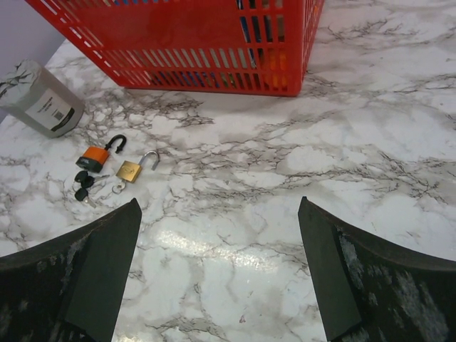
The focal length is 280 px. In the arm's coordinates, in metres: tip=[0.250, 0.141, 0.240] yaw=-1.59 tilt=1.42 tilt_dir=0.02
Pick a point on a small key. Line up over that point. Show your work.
Small key: at (81, 195)
Where the gripper would land: (276, 282)
Error right in the image ≈ -0.318 m
Error up in the image ≈ 0.157 m
Image right, in the arm's axes = (cos(yaw), sin(yaw)) = (cos(-1.59), sin(-1.59)) = (-0.019, -1.000)
Image up, in the arm's axes = (-sin(yaw), cos(yaw)) = (1.000, -0.019)
Move = error right * image right + error up * image up = -0.318 * (-0.019, -1.000) + 0.157 * (1.000, -0.019) = (0.163, 0.315) m
Target = tip + move = (0.250, 0.141) + (0.163, 0.315) = (0.413, 0.456) m
Length of the move = sqrt(0.163^2 + 0.315^2) = 0.355 m
Lined up to begin with (within 0.02 m)? 0.355 >= 0.02, so no
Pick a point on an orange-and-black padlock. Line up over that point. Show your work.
Orange-and-black padlock: at (92, 160)
Where the gripper would land: (276, 282)
Error right in the image ≈ -0.295 m
Error up in the image ≈ 0.212 m
Image right, in the arm's axes = (cos(yaw), sin(yaw)) = (cos(-1.59), sin(-1.59)) = (-0.019, -1.000)
Image up, in the arm's axes = (-sin(yaw), cos(yaw)) = (1.000, -0.019)
Move = error right * image right + error up * image up = -0.295 * (-0.019, -1.000) + 0.212 * (1.000, -0.019) = (0.218, 0.291) m
Target = tip + move = (0.250, 0.141) + (0.218, 0.291) = (0.468, 0.432) m
Length of the move = sqrt(0.218^2 + 0.291^2) = 0.364 m
Lined up to begin with (within 0.02 m)? 0.364 >= 0.02, so no
